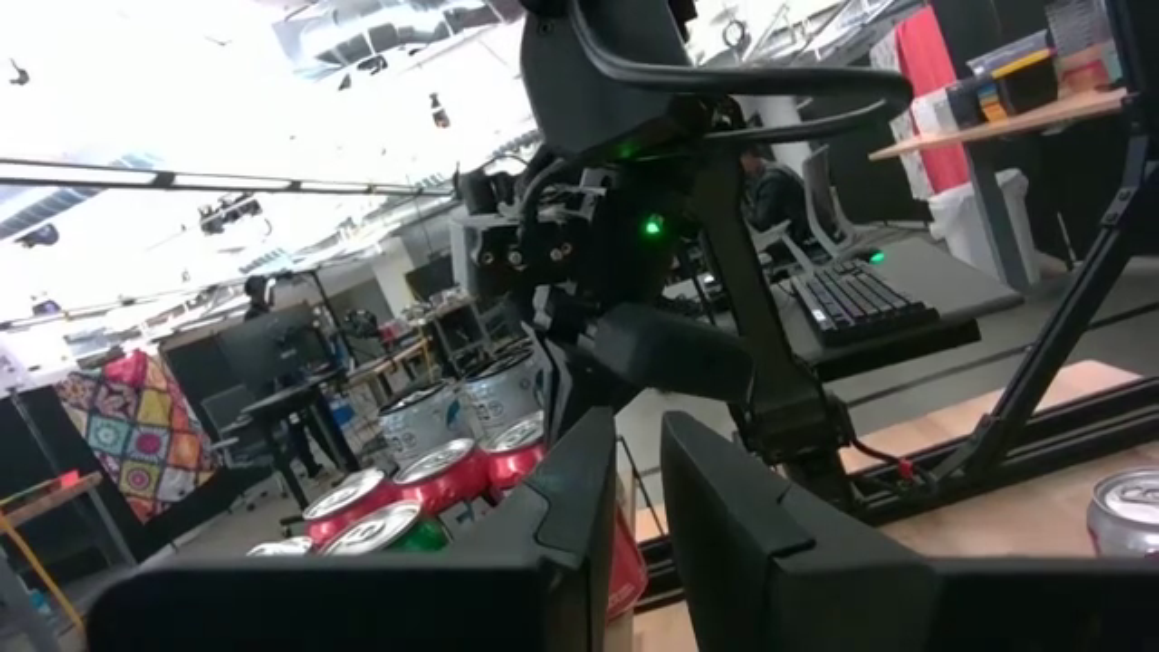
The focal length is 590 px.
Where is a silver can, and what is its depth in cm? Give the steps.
Position in the image: (421, 422)
Endpoints: (386, 440), (461, 403)
Size in the image = √((461 − 386)² + (440 − 403)²) = 84 px
Actual size ≈ 5.7 cm
Distance = focal length × actual size / size in the image = 590 × 5.7 / 84 = 40.0 cm
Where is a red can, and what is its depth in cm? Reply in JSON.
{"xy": [368, 491], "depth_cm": 36.4}
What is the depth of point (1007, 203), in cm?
297.4
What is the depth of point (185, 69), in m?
3.10
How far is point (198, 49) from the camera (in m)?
3.08
